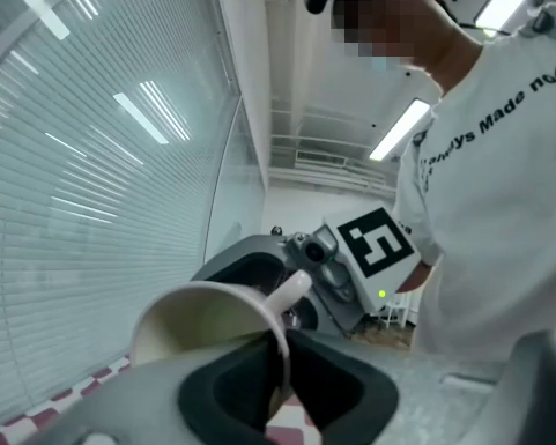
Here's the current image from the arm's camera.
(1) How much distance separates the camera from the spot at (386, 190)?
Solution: 346.1 centimetres.
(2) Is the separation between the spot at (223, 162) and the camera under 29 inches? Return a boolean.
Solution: False
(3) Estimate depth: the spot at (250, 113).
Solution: 166.4 centimetres.
